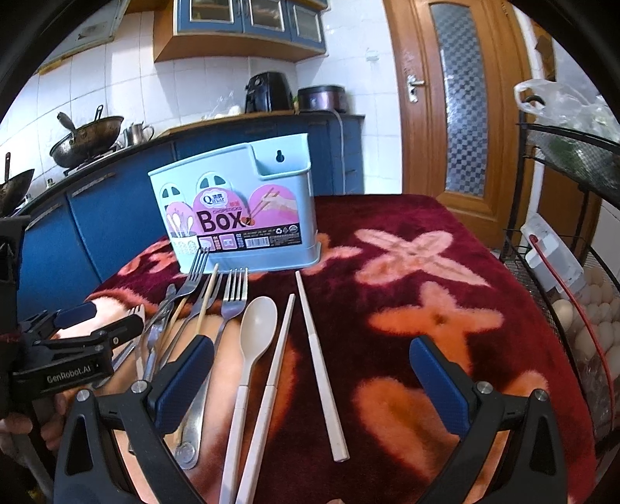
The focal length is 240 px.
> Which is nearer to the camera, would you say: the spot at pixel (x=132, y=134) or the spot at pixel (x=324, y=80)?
the spot at pixel (x=132, y=134)
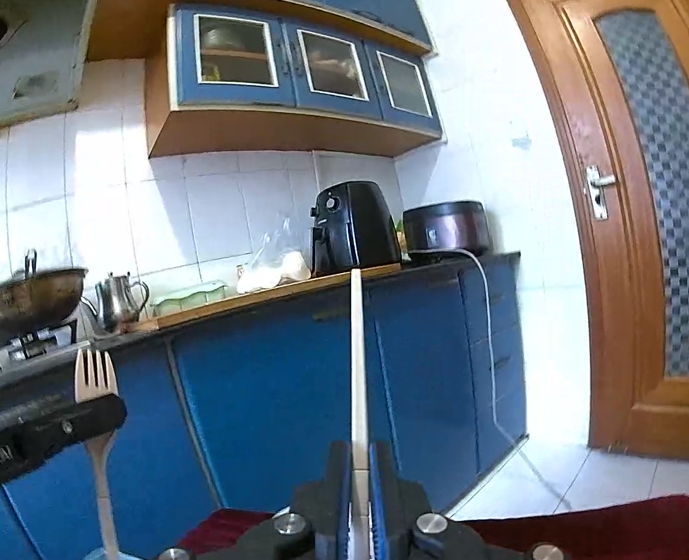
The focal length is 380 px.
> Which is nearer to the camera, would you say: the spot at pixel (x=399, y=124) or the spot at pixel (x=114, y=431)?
the spot at pixel (x=114, y=431)
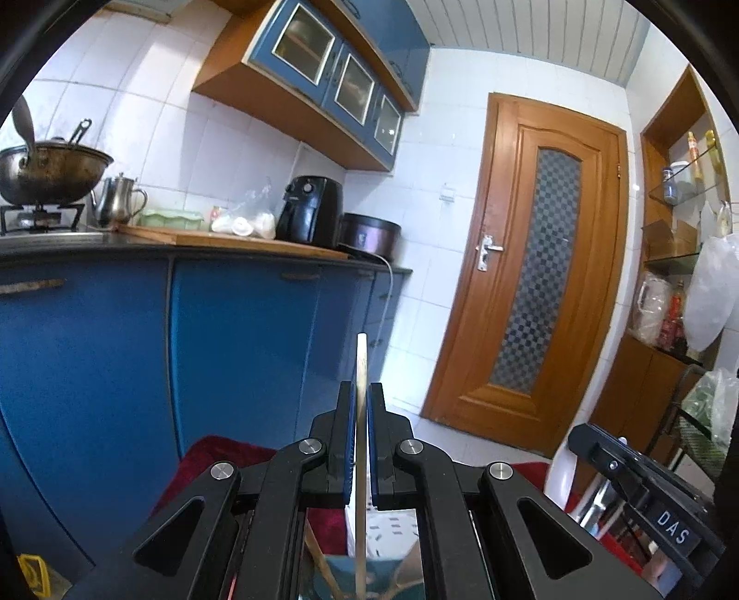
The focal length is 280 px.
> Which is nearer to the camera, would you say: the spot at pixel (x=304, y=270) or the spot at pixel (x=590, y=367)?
the spot at pixel (x=304, y=270)
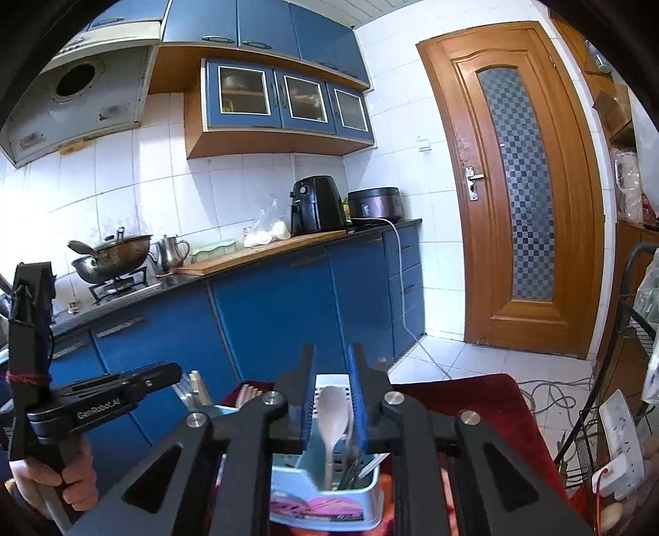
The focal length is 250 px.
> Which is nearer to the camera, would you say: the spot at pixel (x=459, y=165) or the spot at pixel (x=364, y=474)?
the spot at pixel (x=364, y=474)
